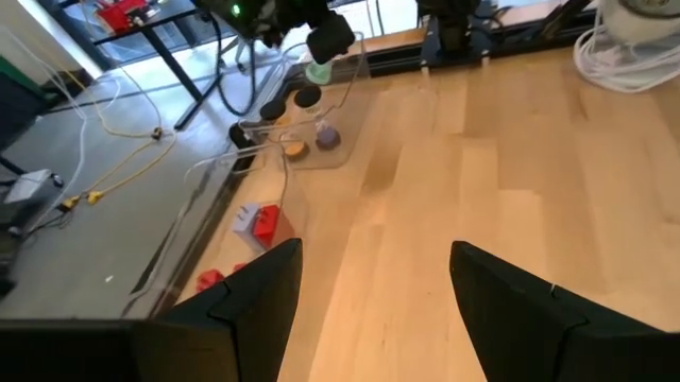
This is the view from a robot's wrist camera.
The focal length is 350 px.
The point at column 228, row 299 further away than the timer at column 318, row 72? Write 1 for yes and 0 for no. 0
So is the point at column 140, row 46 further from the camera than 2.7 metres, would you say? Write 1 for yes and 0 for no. 1
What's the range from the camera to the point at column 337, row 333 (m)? 0.387 metres
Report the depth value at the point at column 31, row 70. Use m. 4.238 metres
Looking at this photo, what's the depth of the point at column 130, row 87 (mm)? 4011 millimetres
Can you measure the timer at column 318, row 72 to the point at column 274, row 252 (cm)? 47.0 centimetres
